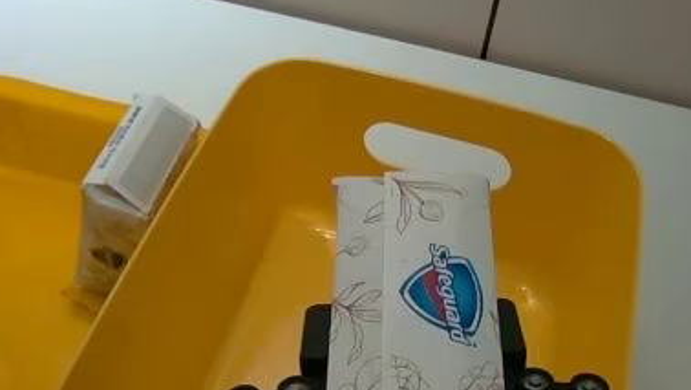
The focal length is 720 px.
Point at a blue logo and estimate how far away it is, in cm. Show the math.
Pixel: (443, 290)
Opposite edges: (418, 269), (481, 315)
Size in pixels = √((481 - 418)² + (315 - 269)²) = 78 px
Actual size ≈ 1.7 cm
Depth = focal length · actual size / size in pixels = 720 · 1.7 / 78 = 15.7 cm
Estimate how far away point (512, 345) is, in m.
0.159
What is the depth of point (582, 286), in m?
0.377
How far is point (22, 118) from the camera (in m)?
0.397
